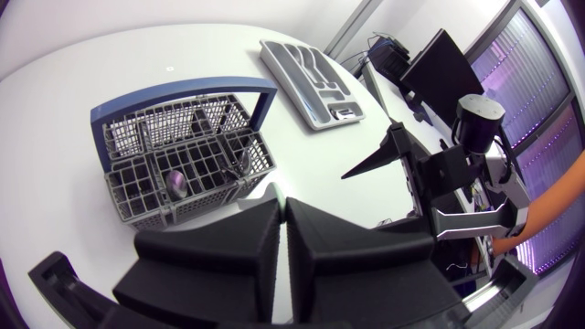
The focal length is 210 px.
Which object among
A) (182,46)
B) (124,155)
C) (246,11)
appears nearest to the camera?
(124,155)

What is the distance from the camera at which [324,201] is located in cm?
44.9

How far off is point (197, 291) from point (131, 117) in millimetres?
277

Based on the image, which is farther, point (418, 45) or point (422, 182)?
point (418, 45)

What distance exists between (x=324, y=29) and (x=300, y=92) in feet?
2.508

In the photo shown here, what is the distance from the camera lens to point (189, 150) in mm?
241

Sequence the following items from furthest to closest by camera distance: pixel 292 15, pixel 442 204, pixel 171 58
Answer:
1. pixel 442 204
2. pixel 292 15
3. pixel 171 58

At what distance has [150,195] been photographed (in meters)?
0.191

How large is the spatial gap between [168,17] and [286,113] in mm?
552

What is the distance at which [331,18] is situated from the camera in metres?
1.035

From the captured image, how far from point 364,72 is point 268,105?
4.375 ft

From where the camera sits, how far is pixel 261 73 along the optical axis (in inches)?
23.81

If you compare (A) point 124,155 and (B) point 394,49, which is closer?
(A) point 124,155

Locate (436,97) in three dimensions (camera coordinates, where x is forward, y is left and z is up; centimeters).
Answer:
(107.7, -101.6, 34.5)

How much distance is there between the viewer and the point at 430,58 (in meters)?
0.901

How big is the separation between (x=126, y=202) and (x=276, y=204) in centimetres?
18.4

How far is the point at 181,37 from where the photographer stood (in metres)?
0.539

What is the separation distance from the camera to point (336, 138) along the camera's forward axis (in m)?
0.594

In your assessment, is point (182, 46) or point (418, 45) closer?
point (182, 46)

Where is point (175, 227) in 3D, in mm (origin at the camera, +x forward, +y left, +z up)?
(282, 174, -125)

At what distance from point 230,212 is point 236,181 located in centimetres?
12.4

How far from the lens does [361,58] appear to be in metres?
1.438

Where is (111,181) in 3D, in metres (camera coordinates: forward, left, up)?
(0.172, 0.196, -0.037)
